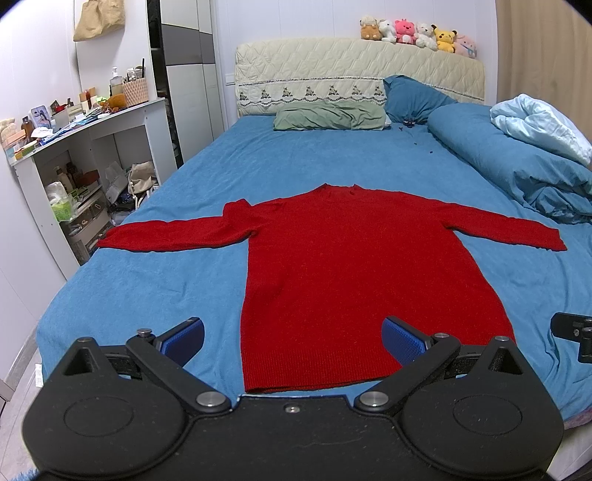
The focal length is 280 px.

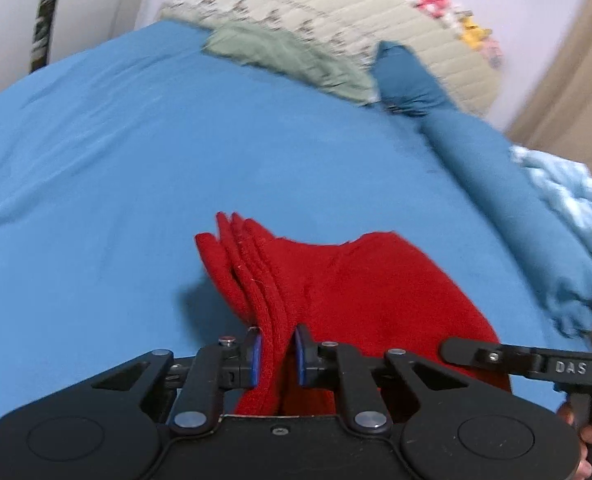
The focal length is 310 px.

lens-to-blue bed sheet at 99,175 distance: 27.3 centimeters.
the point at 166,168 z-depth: 32.8 centimeters.
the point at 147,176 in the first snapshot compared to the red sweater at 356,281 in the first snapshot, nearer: The red sweater at 356,281 in the first snapshot.
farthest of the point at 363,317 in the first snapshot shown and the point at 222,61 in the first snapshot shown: The point at 222,61 in the first snapshot shown.
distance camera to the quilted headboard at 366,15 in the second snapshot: 108.1 centimeters.
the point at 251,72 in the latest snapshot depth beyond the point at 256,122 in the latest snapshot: 26.6 centimeters.
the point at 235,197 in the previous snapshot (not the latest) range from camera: 71.6 centimeters.
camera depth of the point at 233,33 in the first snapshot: 143.5 centimeters.
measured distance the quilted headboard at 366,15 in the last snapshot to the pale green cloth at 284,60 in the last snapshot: 59.5 centimeters.
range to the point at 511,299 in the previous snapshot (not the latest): 36.6 centimeters.
